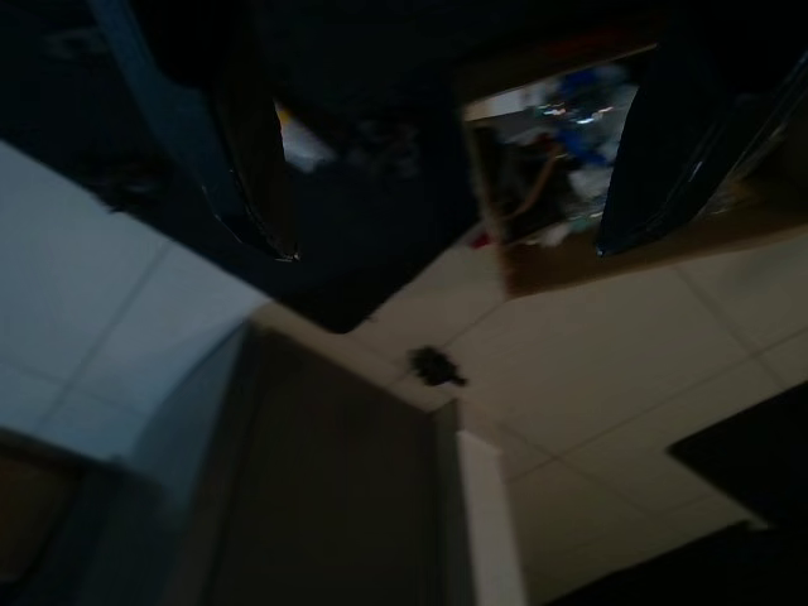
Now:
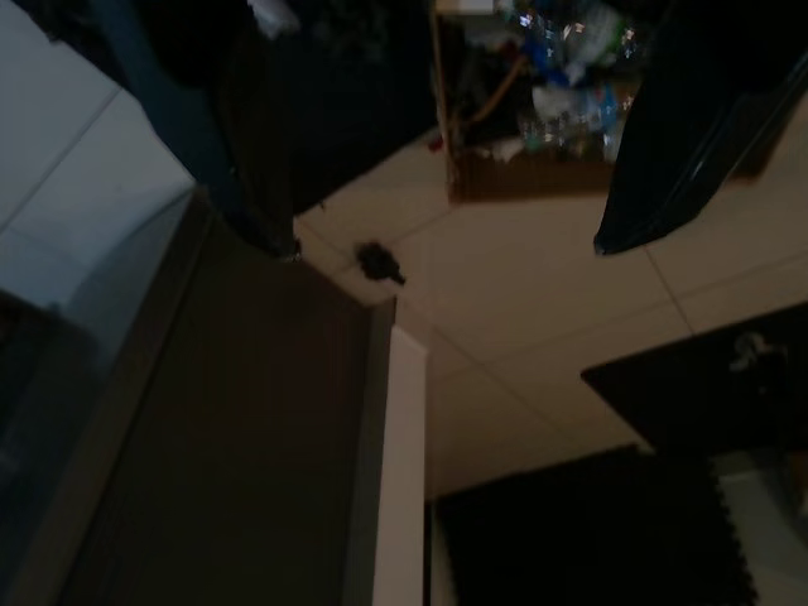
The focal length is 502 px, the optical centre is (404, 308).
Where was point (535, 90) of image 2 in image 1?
[574, 174]
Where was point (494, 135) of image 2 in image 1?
[539, 224]
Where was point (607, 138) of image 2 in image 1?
hidden
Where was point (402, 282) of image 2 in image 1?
[461, 382]
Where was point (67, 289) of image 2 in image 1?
[128, 439]
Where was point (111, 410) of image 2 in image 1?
[185, 572]
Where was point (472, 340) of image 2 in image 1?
[543, 431]
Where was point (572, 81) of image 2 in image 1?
[608, 159]
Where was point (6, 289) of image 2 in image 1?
[71, 447]
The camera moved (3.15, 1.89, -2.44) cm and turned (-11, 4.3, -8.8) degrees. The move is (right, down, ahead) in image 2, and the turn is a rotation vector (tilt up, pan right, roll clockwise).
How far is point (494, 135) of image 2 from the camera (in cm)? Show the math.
In image 1: (539, 224)
Lens distortion: small
Corrected for the turn = (539, 224) rotated by (11, -4.3, 8.8) degrees = (524, 143)
Disparity in x = 524 - 494 = 30 px
Pixels from centre = 524 - 404 = 120 px
Depth = (focal length * move right - pixels from centre * move ahead) / disparity = (502 * 3.15 - 120 * (-2.44)) / 30 = (1581.3 - (-292.8)) / 30 = 1874.1 / 30 = 62.5 cm
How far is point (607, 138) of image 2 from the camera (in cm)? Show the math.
In image 1: hidden, so can't triangulate
Depth ~ 60.3 cm
